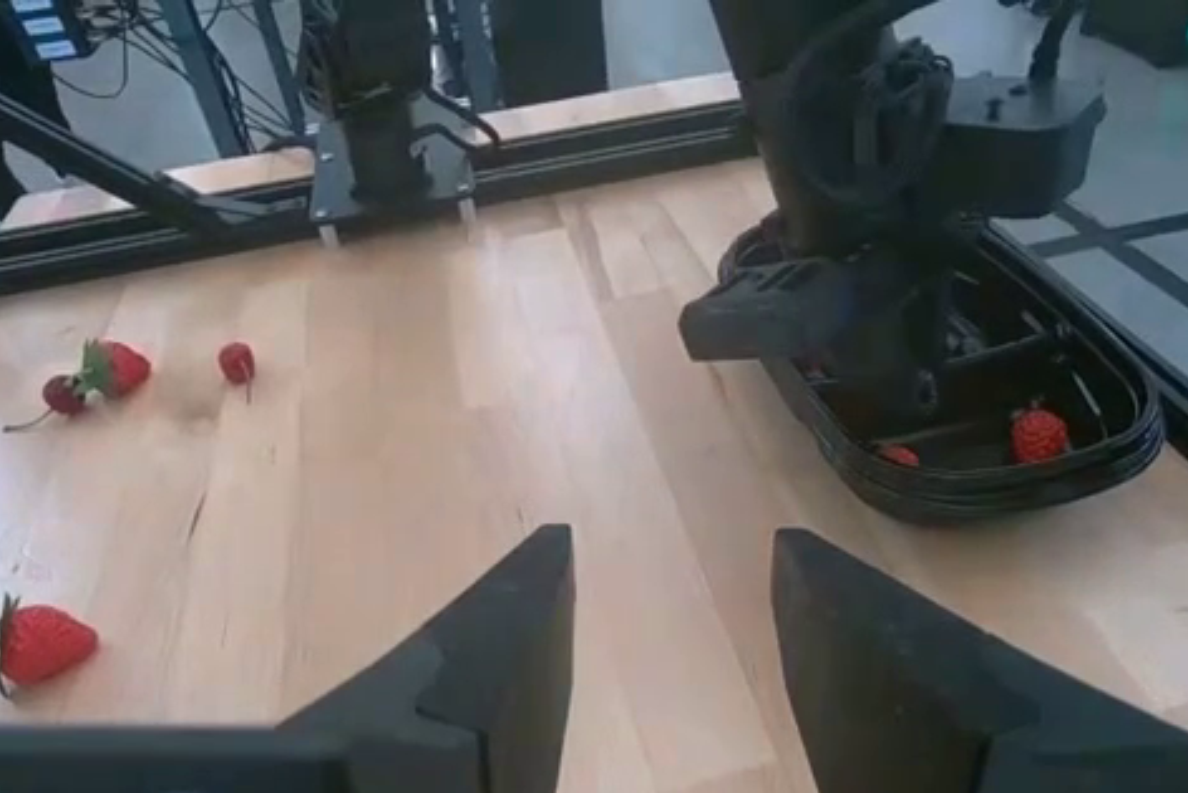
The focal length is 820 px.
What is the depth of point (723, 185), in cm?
63.9
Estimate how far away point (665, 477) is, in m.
0.411
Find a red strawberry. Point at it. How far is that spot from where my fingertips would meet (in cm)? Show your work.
Where the fingertips would meet: at (677, 594), depth ~ 10.9 cm
Red strawberry: at (46, 643), depth ~ 34.6 cm
Forward = object depth - fingertip depth = 34.6 - 10.9 = 23.7 cm
Right of the fingertips ~ -24.6 cm
Down from the fingertips ~ 6.2 cm
Total distance = sqrt(forward**2 + right**2 + down**2) = sqrt(23.7**2 + (-24.6)**2 + 6.2**2) = 34.7 cm
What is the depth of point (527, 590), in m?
0.086
